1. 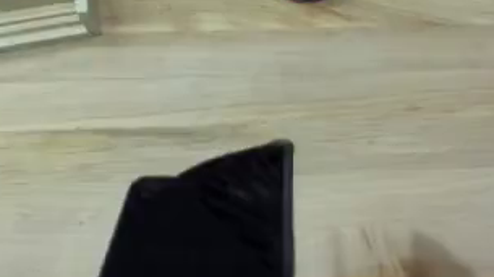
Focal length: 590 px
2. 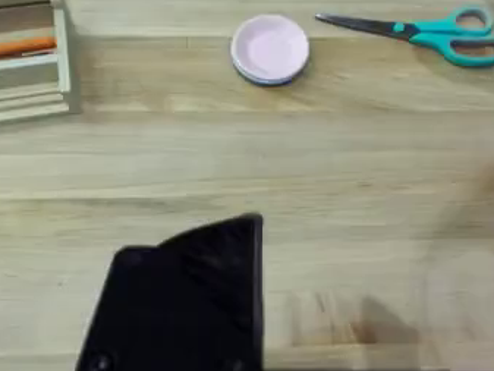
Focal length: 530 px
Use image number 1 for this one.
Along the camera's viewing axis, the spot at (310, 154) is 50 centimetres out.
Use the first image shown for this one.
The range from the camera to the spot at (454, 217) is 47 centimetres.
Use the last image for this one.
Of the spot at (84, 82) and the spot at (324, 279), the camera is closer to the spot at (324, 279).
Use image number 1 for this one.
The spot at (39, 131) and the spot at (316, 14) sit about 27 centimetres from each other.
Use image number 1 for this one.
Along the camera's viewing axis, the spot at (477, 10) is 54 centimetres out.
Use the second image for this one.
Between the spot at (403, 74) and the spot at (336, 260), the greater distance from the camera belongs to the spot at (403, 74).
